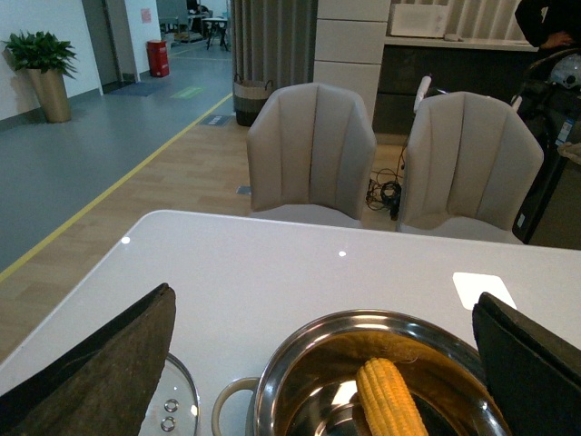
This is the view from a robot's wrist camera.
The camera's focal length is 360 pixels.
[INFO] lateral gap from the gripper to the corn: 0.091 m to the right.
[INFO] fingertips → the pot at (x=305, y=390): 0.313 m.
[INFO] Wrist image vertical direction from the tool axis for the corn: Down.
[INFO] depth reading for the corn: 0.348 m.
